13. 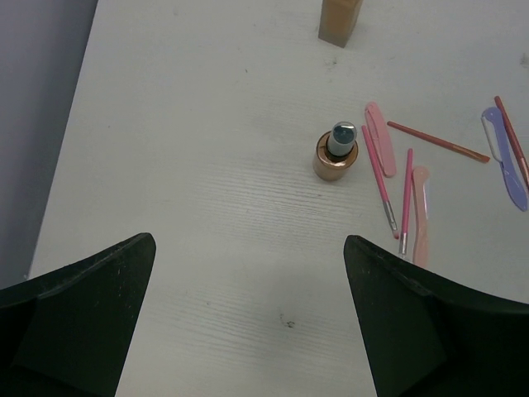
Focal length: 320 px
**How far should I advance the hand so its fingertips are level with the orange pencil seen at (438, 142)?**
168 mm.

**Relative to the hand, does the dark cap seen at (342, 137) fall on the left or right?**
Right.

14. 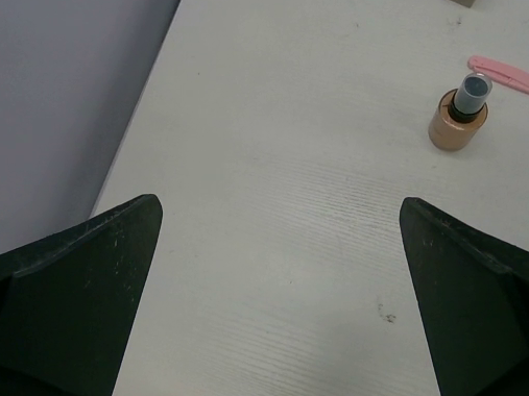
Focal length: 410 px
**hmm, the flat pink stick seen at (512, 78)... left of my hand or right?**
Right.

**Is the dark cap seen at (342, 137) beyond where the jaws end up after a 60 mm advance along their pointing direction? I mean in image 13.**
Yes.

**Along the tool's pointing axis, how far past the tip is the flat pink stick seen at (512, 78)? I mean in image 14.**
199 mm.

